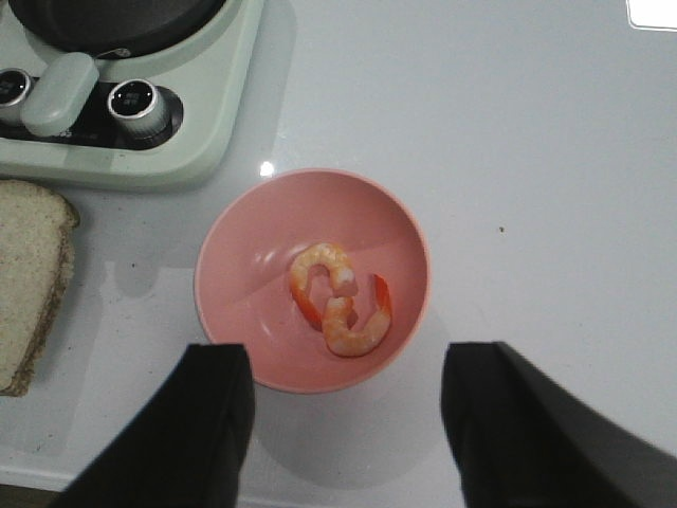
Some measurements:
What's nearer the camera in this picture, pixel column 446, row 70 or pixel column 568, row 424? Pixel column 568, row 424
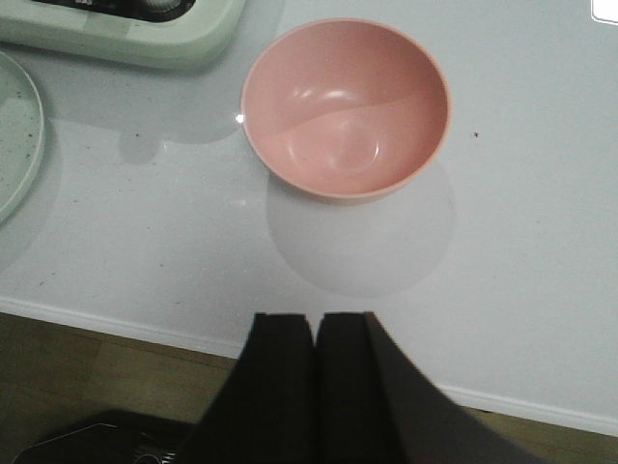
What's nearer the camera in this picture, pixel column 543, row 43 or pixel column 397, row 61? Pixel column 397, row 61
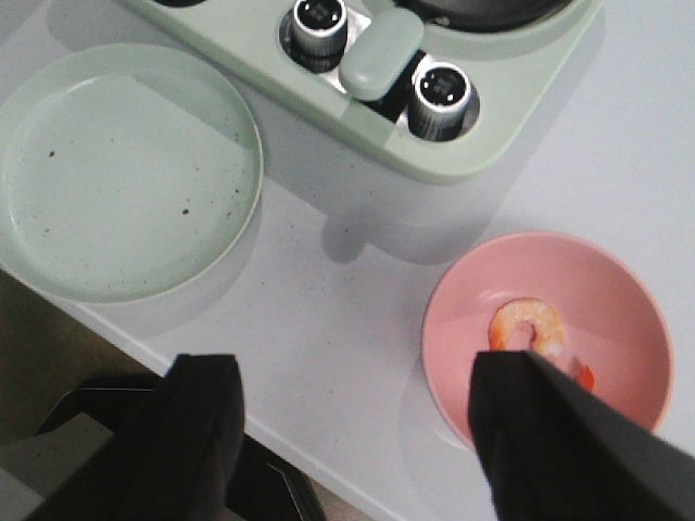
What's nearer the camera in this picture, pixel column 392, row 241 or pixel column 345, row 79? Pixel column 345, row 79
